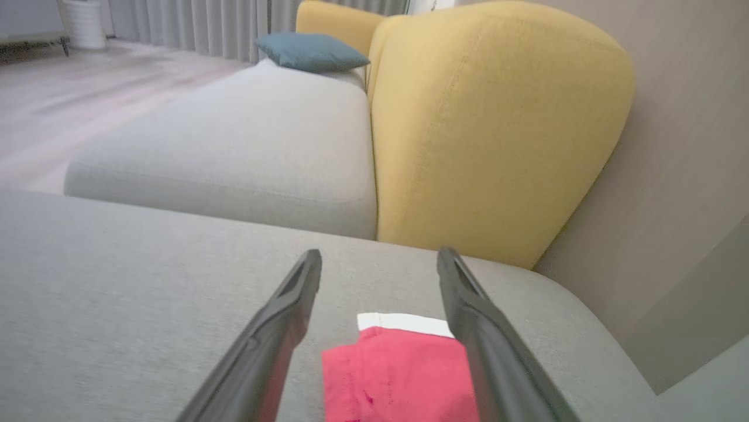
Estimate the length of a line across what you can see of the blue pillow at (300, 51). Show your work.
Actual size: about 51.4 cm
Endpoints: (262, 50), (363, 55)
Size in pixels = sqrt((363 - 262)^2 + (55 - 50)^2) = 101 px
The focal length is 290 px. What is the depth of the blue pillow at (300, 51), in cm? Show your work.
Distance = focal length * actual size / size in pixels = 290 * 51.4 / 101 = 147.6 cm
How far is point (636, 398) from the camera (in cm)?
27.5
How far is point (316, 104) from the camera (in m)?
0.90
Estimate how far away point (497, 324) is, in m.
0.07
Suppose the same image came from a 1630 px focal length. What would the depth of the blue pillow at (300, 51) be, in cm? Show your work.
Distance = focal length * actual size / size in pixels = 1630 * 51.4 / 101 = 829.5 cm
